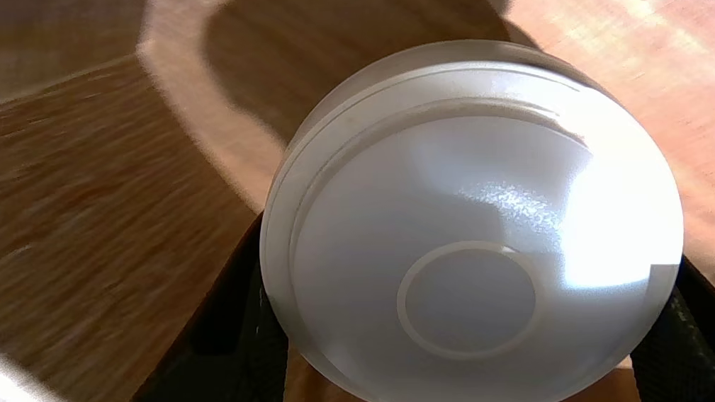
<question>What's the range from the camera to point <112, 230>, in m? Roughly is fine. Tell me briefly.</question>
<answer>Point <112, 230> lies at roughly 0.16m from the camera.</answer>
<question>What's the range from the camera to point <438, 90>, in m? Roughly is fine. Tell me briefly.</question>
<answer>Point <438, 90> lies at roughly 0.07m from the camera.</answer>
<question>What's the range from the camera to point <132, 206>, in m? Roughly is fine. Tell me briefly.</question>
<answer>Point <132, 206> lies at roughly 0.16m from the camera.</answer>
<question>What's the range from the camera to point <619, 61>, in m? Roughly is fine. Tell me briefly.</question>
<answer>Point <619, 61> lies at roughly 0.13m from the camera.</answer>
<question>What's the range from the camera to point <367, 344>, in m? Roughly is fine. Tell me briefly.</question>
<answer>Point <367, 344> lies at roughly 0.08m from the camera.</answer>
<question>What's the range from the camera to point <555, 123>, in m? Roughly is fine. Tell me briefly.</question>
<answer>Point <555, 123> lies at roughly 0.07m from the camera.</answer>
<question>Point <619, 61> to point <555, 123>, how far, in m? Roughly is fine. Tell me briefly.</question>
<answer>The distance from point <619, 61> to point <555, 123> is 0.09m.</answer>
<question>Has point <694, 175> got more than 0.06m of space between it and the camera? (Y/N)</question>
<answer>Y</answer>
